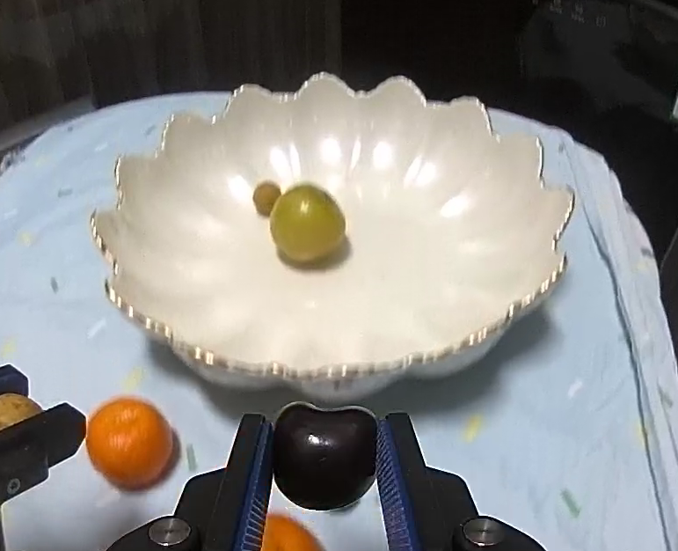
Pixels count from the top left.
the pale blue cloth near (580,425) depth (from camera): 261 mm
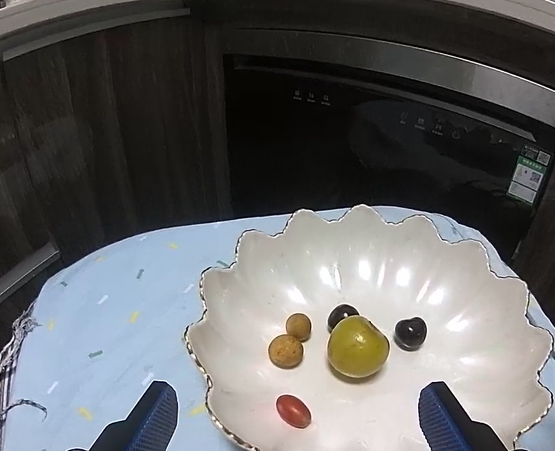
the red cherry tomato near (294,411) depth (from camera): 232 mm
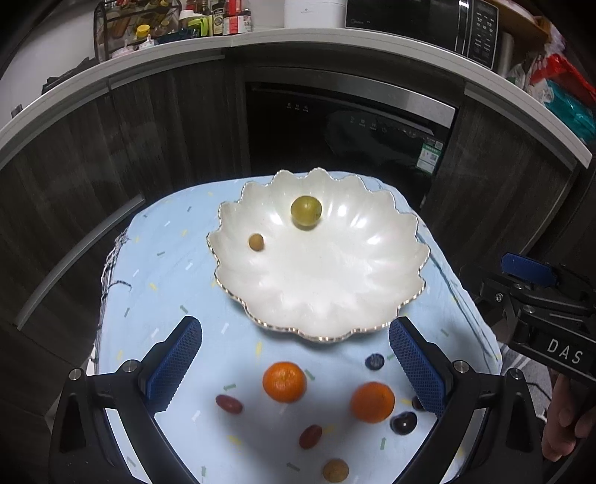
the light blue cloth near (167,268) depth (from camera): 309 mm
